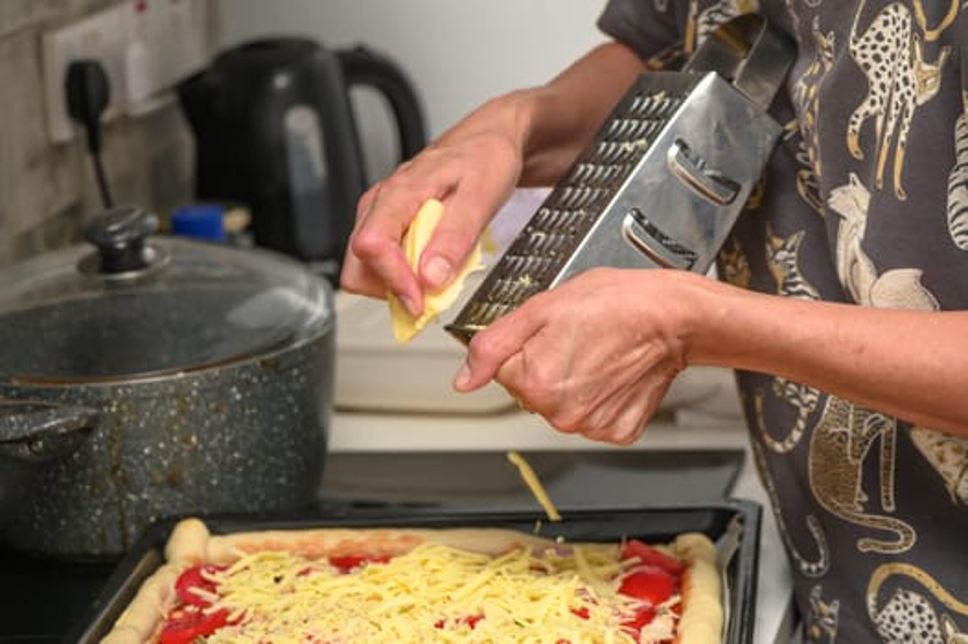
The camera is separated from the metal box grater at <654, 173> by 1.33 m.
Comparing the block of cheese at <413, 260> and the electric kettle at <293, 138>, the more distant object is the electric kettle.
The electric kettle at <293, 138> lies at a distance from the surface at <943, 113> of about 0.87 m.
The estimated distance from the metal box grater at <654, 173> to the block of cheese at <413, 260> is 0.14 m.
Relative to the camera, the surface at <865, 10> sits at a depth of 1.29 m.
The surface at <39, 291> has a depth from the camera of 1.56 m.
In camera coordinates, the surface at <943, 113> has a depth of 1.25 m.
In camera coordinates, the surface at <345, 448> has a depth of 1.76 m.
